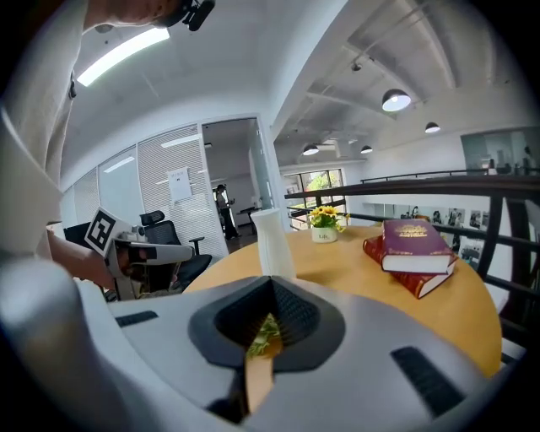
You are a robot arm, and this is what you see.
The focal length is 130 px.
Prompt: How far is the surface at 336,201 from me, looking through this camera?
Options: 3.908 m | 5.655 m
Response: 5.655 m

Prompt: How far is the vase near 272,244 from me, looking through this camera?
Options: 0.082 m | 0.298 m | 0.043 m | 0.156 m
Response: 0.298 m

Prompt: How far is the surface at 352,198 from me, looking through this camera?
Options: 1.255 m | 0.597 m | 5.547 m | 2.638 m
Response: 5.547 m

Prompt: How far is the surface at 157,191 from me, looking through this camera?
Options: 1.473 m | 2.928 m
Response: 1.473 m

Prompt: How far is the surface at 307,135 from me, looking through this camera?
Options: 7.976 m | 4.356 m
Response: 4.356 m

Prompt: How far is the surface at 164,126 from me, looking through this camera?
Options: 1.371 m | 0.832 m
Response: 1.371 m

